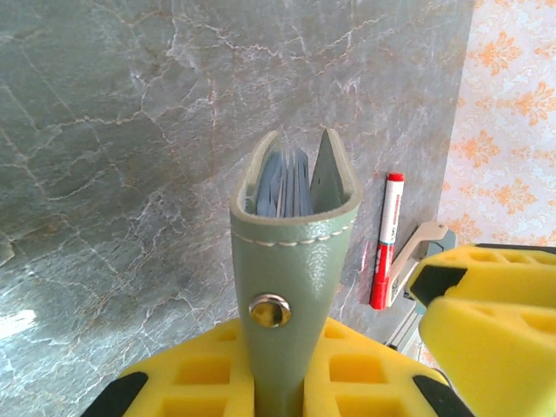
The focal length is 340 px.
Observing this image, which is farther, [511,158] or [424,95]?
[511,158]

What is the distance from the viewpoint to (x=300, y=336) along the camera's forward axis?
57 millimetres

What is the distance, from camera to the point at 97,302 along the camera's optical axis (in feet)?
0.397

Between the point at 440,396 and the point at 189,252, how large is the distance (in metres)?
0.115

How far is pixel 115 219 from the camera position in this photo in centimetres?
12.0

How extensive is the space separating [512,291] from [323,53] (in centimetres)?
15.4

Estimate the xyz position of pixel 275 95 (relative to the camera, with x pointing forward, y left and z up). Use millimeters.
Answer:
(173, -1, 58)

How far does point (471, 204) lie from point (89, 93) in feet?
1.922

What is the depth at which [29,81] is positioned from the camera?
92mm

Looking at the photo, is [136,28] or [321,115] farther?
[321,115]

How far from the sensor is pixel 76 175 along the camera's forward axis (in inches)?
4.18

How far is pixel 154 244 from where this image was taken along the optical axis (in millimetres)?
135

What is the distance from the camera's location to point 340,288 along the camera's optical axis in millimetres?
297

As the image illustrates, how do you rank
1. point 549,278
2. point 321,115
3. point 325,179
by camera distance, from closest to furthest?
point 325,179
point 549,278
point 321,115

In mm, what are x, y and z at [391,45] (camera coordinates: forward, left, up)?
(272, -94, 132)

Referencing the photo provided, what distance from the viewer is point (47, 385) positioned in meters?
0.113

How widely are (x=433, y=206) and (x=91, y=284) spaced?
501 mm

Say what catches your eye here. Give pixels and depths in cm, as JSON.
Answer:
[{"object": "card holder", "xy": [291, 252], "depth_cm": 5.1}, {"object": "snap strap", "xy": [270, 309], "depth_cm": 5.5}]
